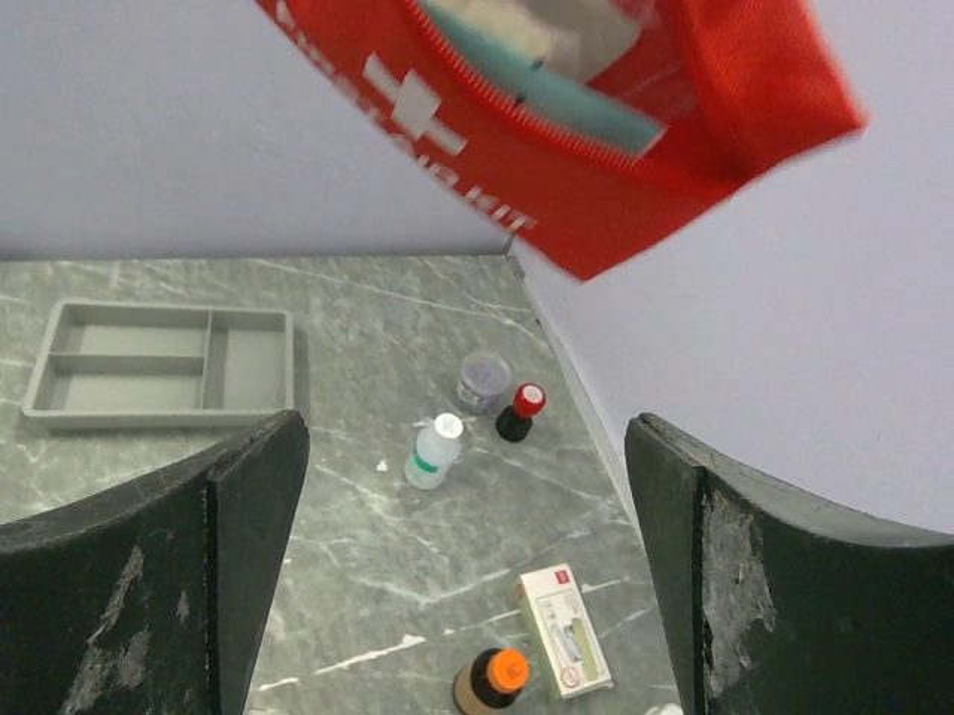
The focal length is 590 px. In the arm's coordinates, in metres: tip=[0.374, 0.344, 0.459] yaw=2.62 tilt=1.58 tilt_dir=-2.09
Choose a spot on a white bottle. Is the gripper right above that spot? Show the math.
White bottle: pixel (436, 453)
Where the gripper would land: (319, 708)
Gap right in the picture ≈ 0.068 m
Gap up in the picture ≈ 0.214 m
Picture right, in the arm's axes = (cos(yaw), sin(yaw)) = (cos(2.62), sin(2.62)) = (-0.867, 0.498)
Picture up, in the arm's axes = (-sin(yaw), cos(yaw)) = (-0.498, -0.867)
Move = gap right * picture right + gap up * picture up = 0.068 * (-0.867, 0.498) + 0.214 * (-0.498, -0.867) = (-0.166, -0.152) m
Goal = tip + move = (0.374, 0.344) + (-0.166, -0.152) = (0.208, 0.192) m
Distance to move = sqrt((-0.166)^2 + (-0.152)^2) = 0.225 m
Lined up (within 0.02 m)? 0.225 >= 0.02, so no
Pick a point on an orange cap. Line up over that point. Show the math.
Orange cap: pixel (509, 669)
Where the gripper would land: (319, 708)
Gap right in the picture ≈ 0.133 m
Gap up in the picture ≈ 0.020 m
Picture right, in the arm's axes = (cos(yaw), sin(yaw)) = (cos(2.62), sin(2.62)) = (-0.867, 0.498)
Picture up, in the arm's axes = (-sin(yaw), cos(yaw)) = (-0.498, -0.867)
Move = gap right * picture right + gap up * picture up = 0.133 * (-0.867, 0.498) + 0.020 * (-0.498, -0.867) = (-0.125, 0.049) m
Goal = tip + move = (0.374, 0.344) + (-0.125, 0.049) = (0.249, 0.393) m
Distance to move = sqrt((-0.125)^2 + 0.049^2) = 0.134 m
Already lined up (within 0.02 m)? 0.134 >= 0.02, so no
